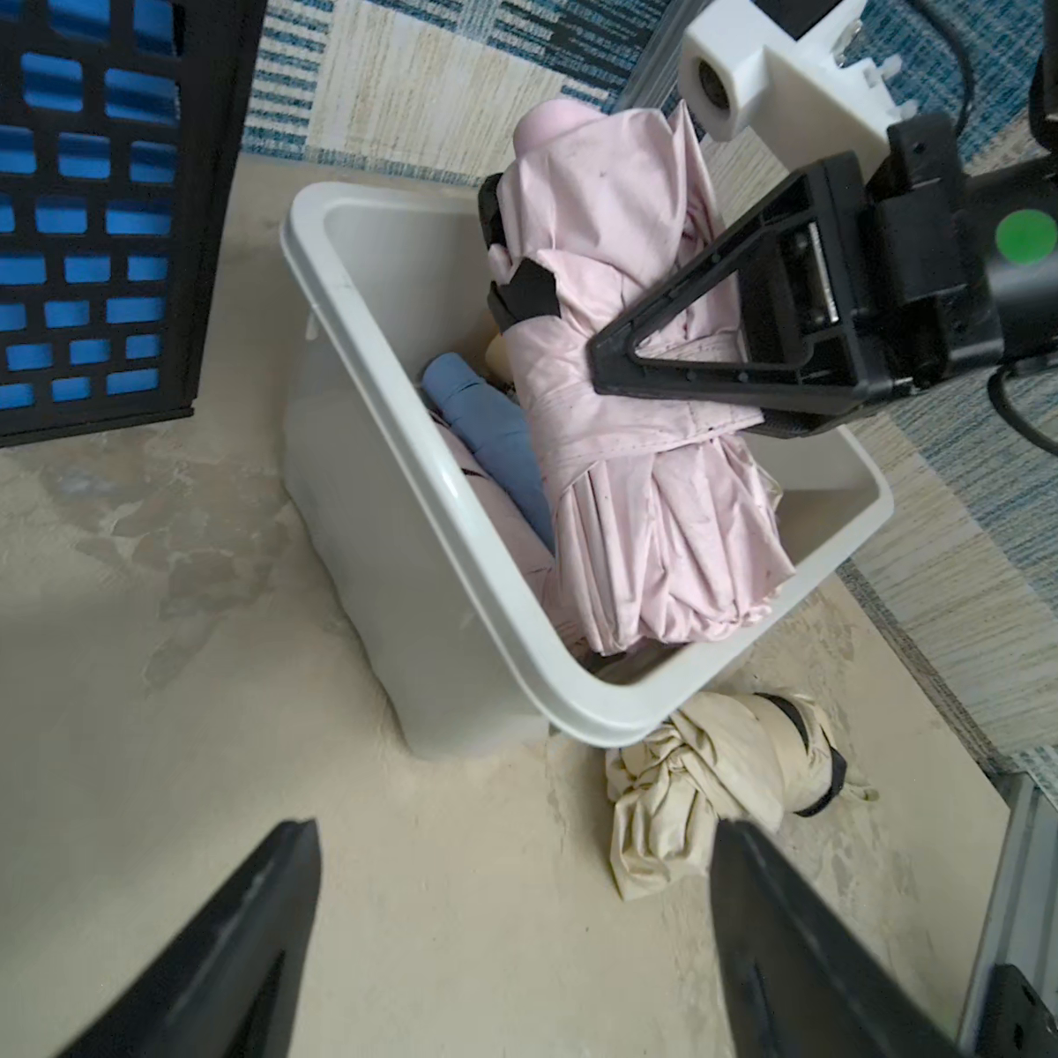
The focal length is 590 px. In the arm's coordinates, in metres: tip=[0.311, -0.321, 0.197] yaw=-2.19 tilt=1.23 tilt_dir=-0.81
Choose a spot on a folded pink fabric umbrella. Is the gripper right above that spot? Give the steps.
Folded pink fabric umbrella: pixel (628, 513)
Where the gripper would land: (289, 968)
Error right in the image ≈ 0.049 m
Error up in the image ≈ 0.101 m
Image right, in the arm's axes = (cos(yaw), sin(yaw)) = (cos(-2.19), sin(-2.19)) = (-0.580, -0.814)
Image up, in the arm's axes = (-sin(yaw), cos(yaw)) = (0.814, -0.580)
Move = error right × image right + error up × image up = 0.049 × (-0.580, -0.814) + 0.101 × (0.814, -0.580) = (0.054, -0.098) m
Target = tip + move = (0.311, -0.321) + (0.054, -0.098) = (0.365, -0.419) m
Length of the move = √(0.054² + (-0.098)²) = 0.112 m
Lined up (within 0.02 m)? 0.112 ≥ 0.02, so no
